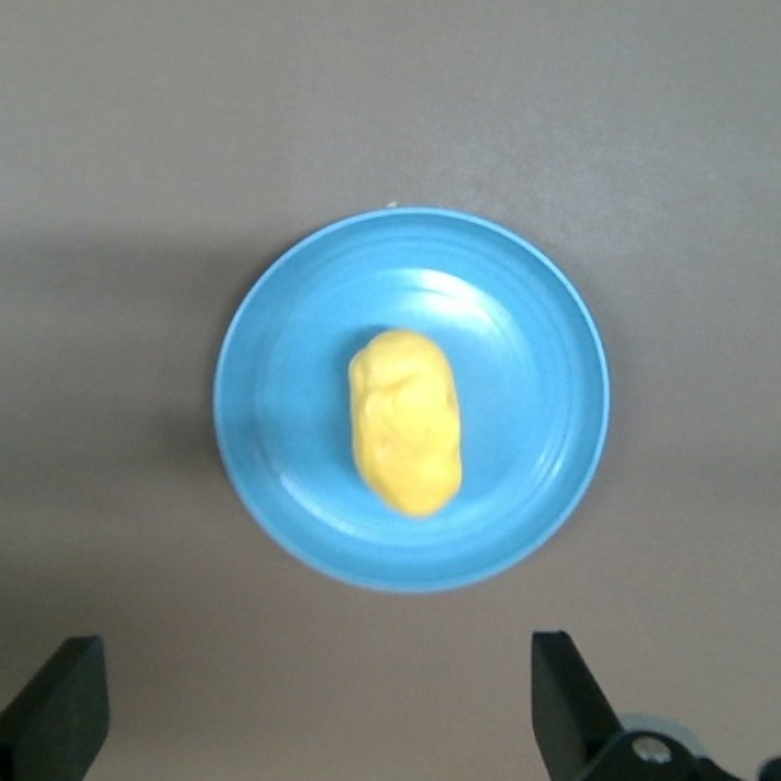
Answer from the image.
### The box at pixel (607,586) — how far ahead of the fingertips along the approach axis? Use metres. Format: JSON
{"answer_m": null}

